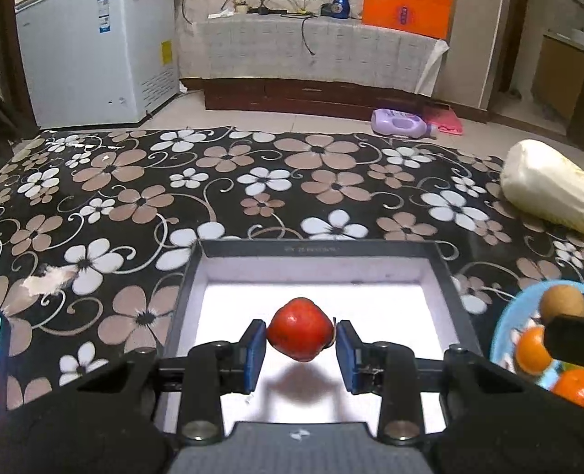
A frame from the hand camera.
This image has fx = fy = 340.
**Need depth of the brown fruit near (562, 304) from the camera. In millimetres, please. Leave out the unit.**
107

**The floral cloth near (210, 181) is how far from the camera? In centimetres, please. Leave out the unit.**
37

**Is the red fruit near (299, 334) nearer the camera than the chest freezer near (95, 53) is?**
Yep.

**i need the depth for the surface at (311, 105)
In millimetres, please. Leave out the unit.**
1671

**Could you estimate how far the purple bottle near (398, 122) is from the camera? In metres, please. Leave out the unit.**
1.51

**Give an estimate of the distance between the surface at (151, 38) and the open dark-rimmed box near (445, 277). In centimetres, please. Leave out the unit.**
190

